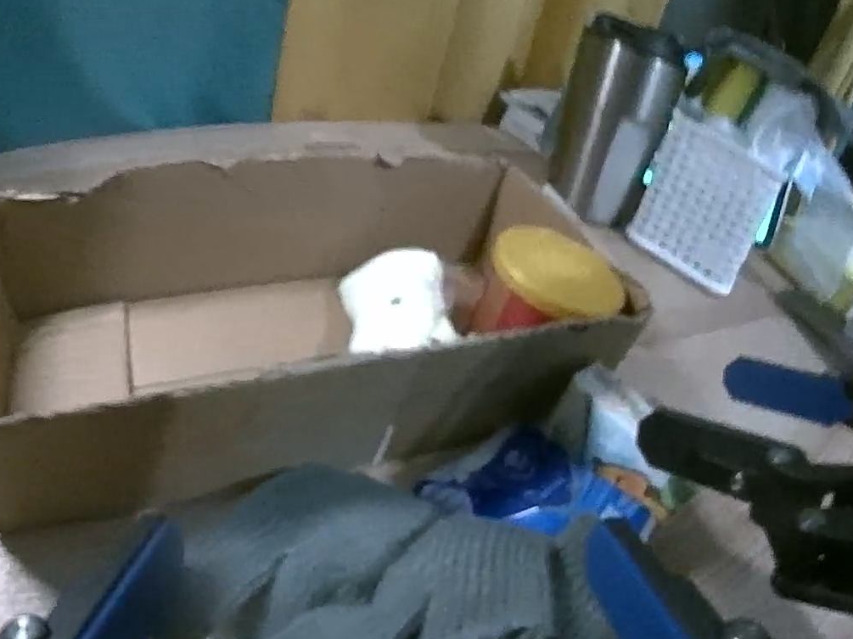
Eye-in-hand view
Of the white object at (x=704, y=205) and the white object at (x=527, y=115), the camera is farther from the white object at (x=527, y=115).
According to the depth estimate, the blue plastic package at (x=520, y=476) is 17.5 cm from the camera.
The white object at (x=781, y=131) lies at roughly 25.9 cm from the camera.
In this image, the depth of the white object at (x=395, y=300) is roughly 21.2 cm.
